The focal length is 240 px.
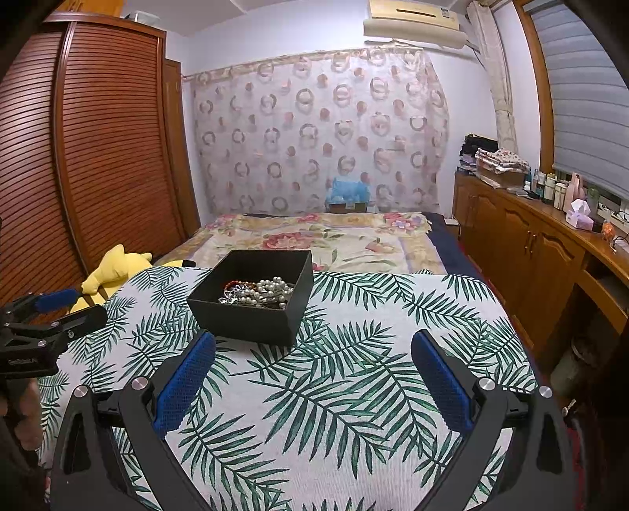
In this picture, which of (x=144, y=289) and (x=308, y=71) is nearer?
(x=144, y=289)

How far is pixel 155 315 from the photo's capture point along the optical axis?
322 mm

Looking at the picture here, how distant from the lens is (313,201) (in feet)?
7.04

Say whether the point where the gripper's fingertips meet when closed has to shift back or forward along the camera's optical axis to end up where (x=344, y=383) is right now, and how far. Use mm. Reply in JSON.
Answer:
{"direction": "forward", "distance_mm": 85}

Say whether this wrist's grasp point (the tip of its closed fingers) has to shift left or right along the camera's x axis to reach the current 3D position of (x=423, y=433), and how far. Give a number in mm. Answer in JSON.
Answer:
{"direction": "right", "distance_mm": 93}

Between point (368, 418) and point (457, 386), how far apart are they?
5.78 inches

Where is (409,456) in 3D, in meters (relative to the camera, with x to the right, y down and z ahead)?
(0.078, 0.155, 0.139)

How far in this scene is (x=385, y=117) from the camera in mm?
1692

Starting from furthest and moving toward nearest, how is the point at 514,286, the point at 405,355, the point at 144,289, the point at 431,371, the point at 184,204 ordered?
1. the point at 184,204
2. the point at 514,286
3. the point at 144,289
4. the point at 405,355
5. the point at 431,371

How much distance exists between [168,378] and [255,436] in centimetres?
14.8

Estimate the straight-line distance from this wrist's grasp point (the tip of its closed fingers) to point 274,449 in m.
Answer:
0.13

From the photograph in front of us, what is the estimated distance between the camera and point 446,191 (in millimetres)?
1906

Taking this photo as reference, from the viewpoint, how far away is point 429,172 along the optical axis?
1825 millimetres

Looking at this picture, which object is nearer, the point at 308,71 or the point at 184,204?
the point at 184,204

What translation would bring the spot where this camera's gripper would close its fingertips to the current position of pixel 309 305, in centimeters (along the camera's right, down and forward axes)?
(-0.6, 1.8, 19.4)

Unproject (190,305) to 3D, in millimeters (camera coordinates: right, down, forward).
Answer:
(-146, 48, 260)

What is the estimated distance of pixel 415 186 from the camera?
190.8 centimetres

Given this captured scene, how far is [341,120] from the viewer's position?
1778 millimetres

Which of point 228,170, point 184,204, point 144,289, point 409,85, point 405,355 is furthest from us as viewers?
point 228,170

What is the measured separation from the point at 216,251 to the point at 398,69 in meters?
2.00

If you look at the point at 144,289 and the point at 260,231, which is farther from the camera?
the point at 260,231

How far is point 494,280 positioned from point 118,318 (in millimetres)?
1841

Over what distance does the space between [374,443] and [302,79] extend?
7.444 ft

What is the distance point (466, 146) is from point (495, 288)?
121.4 cm

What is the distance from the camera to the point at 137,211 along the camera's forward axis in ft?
3.16

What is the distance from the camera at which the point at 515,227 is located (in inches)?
40.76

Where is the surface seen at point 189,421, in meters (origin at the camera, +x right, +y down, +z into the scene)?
(-0.121, 0.152, 0.176)
